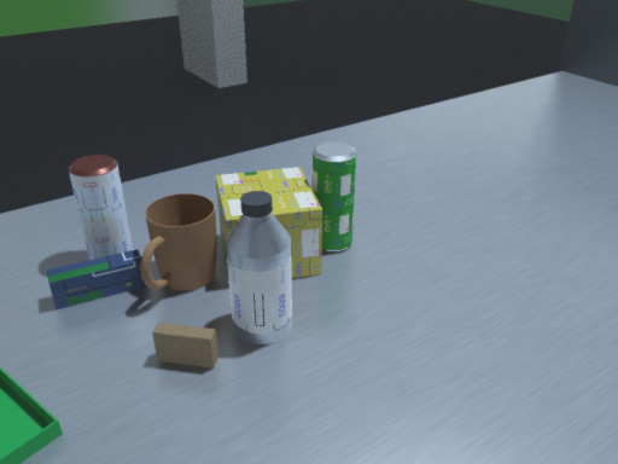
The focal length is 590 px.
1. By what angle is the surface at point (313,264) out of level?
90 deg
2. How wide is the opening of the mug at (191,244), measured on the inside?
7.6 cm
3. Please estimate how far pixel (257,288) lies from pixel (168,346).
10.4 cm
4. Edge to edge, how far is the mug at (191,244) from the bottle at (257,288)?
6.1 cm
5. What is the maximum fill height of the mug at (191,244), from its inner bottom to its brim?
8.7 cm
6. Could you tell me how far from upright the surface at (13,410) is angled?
90 deg
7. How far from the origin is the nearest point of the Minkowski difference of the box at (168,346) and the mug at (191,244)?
6.6 cm
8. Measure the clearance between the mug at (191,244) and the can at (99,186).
4.1 cm
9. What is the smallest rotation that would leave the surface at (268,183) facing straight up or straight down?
0 deg
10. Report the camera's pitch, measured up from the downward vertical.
59 deg
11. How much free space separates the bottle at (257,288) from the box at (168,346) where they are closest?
3.4 cm
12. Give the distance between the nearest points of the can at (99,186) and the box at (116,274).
2.2 cm
